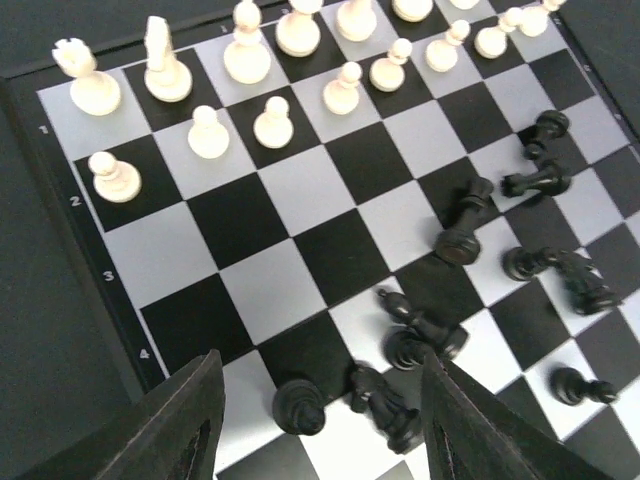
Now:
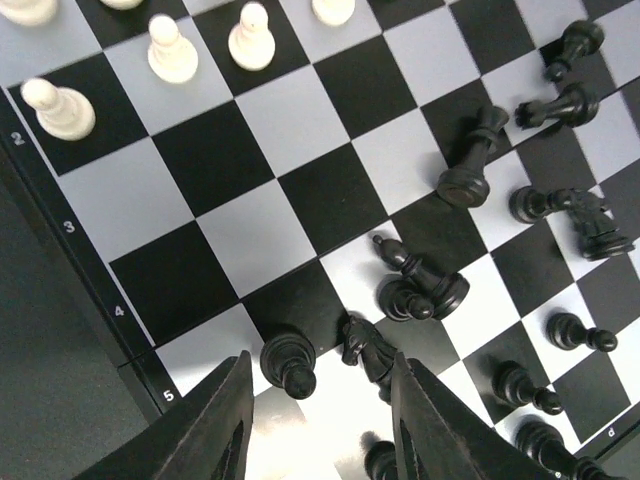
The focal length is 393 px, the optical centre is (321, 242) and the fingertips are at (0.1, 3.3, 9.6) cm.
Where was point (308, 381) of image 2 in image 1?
[318, 416]
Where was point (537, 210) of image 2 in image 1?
[527, 267]
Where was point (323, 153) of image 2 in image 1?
[333, 216]
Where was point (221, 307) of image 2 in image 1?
[238, 353]
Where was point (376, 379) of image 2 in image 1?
[383, 427]
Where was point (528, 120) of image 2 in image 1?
[511, 189]
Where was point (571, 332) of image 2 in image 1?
[573, 386]
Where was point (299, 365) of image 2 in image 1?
[309, 403]
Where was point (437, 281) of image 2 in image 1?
[438, 331]
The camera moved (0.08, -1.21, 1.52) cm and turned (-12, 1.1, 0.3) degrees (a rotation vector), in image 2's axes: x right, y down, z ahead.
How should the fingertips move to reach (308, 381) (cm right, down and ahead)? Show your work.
In image 1: (318, 416)
Lens distortion: small
Without the rotation = (318, 416) rotated by (12, -1.1, -0.3) degrees = (312, 325)
Disparity in y = 325 − 381 = -56 px
Pixels from centre = 325 − 242 = 83 px
Depth = (focal length × move down − pixels from centre × move ahead) ÷ disparity = (393 × (-1.21) − 83 × 1.52) ÷ (-56) = (-475.53 − 126.16) ÷ (-56) = -601.69 ÷ (-56) = 10.7 cm
Right of the camera = (x − centre x) × depth ÷ focal length = (308 − 321) × 10.7 ÷ 393 = -0.4 cm
Down from the camera = (y − centre y) × depth ÷ focal length = (381 − 242) × 10.7 ÷ 393 = 3.8 cm
Offset = (right, down, depth) − fingertips = (-0.4, 3.8, 10.7) − (0.1, 3.3, 9.6) = (-0.5, 0.5, 1.1) cm
Is that point where the fingertips would close? maybe
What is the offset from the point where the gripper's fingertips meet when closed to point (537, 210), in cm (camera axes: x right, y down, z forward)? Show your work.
In image 1: (527, 267)
Lens distortion: small
Without the rotation = (527, 267) rotated by (12, -1.1, -0.3) degrees = (519, 183)
Disparity in y = 183 − 210 = -27 px
Pixels from centre = 183 − 242 = -59 px
Depth = (focal length × move down − pixels from centre × move ahead) ÷ disparity = (393 × (-1.21) − (-59) × 1.52) ÷ (-27) = (-475.53 − (-89.68)) ÷ (-27) = -385.85 ÷ (-27) = 14.3 cm
Right of the camera = (x − centre x) × depth ÷ focal length = (537 − 321) × 14.3 ÷ 393 = 7.9 cm
Down from the camera = (y − centre y) × depth ÷ focal length = (210 − 242) × 14.3 ÷ 393 = -1.2 cm
Offset = (right, down, depth) − fingertips = (7.9, -1.2, 14.3) − (0.1, 3.3, 9.6) = (7.8, -4.5, 4.7) cm
Is that point where the fingertips would close? no
